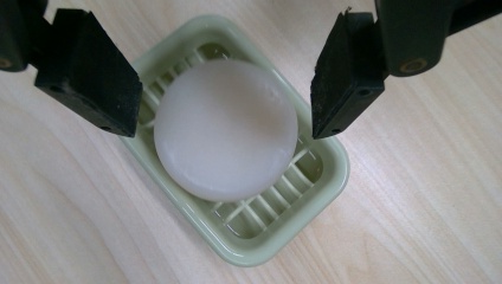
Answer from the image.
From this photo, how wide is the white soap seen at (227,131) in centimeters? 6.3 cm
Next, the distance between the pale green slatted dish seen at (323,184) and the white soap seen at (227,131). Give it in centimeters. 6.0 cm
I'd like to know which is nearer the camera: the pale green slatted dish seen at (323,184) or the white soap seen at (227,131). The white soap
